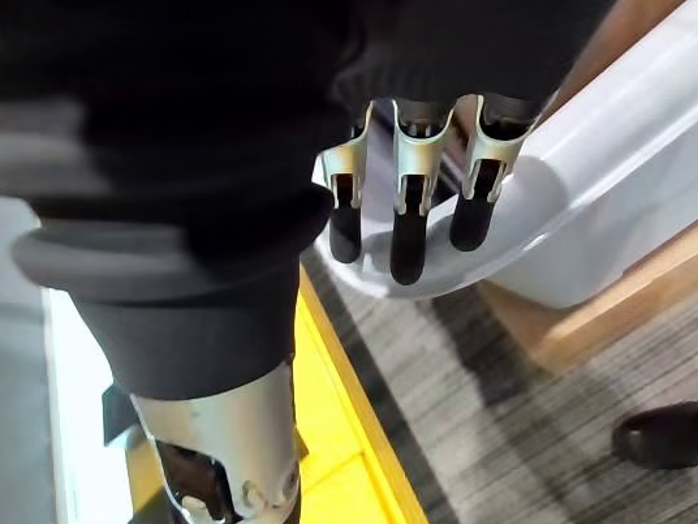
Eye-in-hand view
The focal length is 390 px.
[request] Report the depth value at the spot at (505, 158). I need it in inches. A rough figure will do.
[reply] 5 inches
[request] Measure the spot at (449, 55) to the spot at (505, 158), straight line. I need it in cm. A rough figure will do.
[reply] 7 centimeters
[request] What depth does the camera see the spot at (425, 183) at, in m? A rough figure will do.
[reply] 0.13 meters
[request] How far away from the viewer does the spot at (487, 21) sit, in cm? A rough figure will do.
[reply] 5 centimeters
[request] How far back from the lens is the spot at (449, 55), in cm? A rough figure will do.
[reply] 6 centimeters
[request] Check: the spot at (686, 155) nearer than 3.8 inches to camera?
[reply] no
